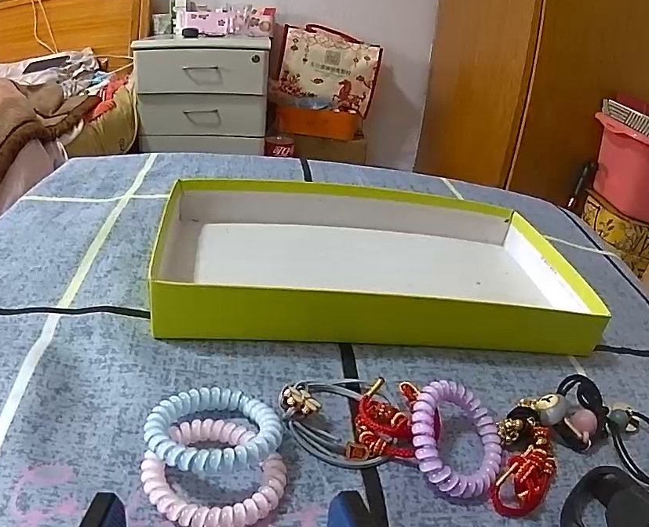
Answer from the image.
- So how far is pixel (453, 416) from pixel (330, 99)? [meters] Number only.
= 1.61
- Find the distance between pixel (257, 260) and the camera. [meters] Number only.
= 0.31
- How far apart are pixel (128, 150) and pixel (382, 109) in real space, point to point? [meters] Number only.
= 1.01
